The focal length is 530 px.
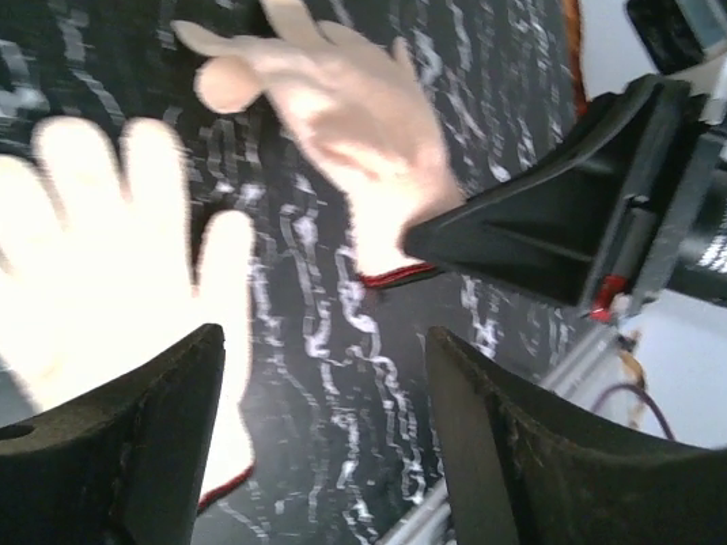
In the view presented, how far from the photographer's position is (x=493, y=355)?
0.523 meters

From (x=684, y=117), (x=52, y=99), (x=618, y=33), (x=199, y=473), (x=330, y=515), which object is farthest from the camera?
(x=618, y=33)

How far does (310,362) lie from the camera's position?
357mm

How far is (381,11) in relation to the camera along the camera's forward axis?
38.9 centimetres

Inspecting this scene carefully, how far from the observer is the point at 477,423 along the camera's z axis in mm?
99

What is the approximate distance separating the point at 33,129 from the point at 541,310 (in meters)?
0.507

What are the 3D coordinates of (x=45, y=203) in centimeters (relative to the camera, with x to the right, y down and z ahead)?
(-14.6, -3.2, 23.4)

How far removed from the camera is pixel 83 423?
0.076m

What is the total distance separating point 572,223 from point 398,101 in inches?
3.91

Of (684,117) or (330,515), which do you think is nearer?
(684,117)

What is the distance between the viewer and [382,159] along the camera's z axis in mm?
238

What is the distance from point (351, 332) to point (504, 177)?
0.241m

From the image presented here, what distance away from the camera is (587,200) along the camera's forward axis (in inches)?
9.10

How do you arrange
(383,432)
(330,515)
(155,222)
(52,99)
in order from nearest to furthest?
1. (52,99)
2. (155,222)
3. (330,515)
4. (383,432)

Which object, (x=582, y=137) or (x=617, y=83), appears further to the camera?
(x=617, y=83)

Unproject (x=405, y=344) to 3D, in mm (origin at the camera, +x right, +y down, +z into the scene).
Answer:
(33, 57, 427)

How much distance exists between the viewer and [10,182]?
221 millimetres

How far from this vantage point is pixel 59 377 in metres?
0.239

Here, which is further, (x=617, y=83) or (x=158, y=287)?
(x=617, y=83)

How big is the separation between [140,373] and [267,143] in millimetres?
242

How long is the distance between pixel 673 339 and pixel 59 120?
0.731m

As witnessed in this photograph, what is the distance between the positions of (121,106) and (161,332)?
0.383 ft

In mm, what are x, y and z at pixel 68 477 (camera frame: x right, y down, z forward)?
(-35, 24, 61)
